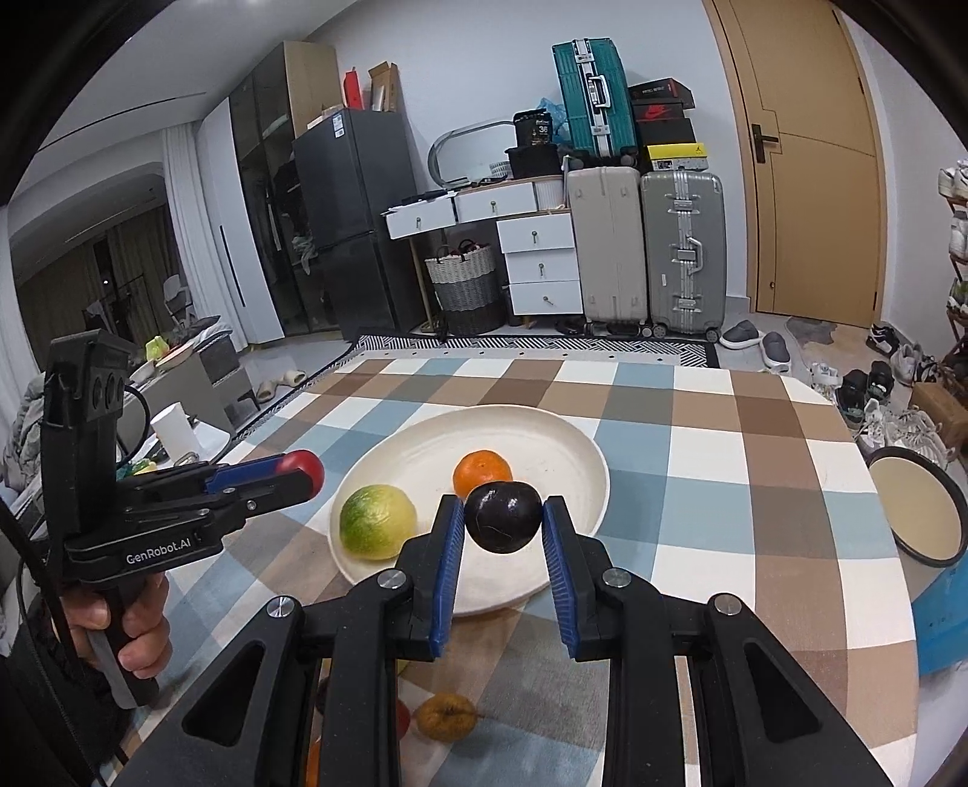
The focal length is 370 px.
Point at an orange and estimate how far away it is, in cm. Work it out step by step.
Location: (478, 468)
Endpoints: (453, 482), (505, 461)
Size in pixels = √((505 - 453)² + (482 - 461)²) = 56 px
True size ≈ 3.7 cm
Depth = focal length × true size / size in pixels = 370 × 3.7 / 56 = 24.4 cm
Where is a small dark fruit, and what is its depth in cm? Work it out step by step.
Location: (502, 512)
Endpoints: (503, 481), (503, 553)
Size in pixels = 553 - 481 = 72 px
True size ≈ 2.5 cm
Depth = focal length × true size / size in pixels = 370 × 2.5 / 72 = 12.8 cm
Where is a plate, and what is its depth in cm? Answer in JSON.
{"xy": [549, 454], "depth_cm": 29.0}
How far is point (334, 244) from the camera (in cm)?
188.2
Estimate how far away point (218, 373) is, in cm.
138.6
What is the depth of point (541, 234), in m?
1.480
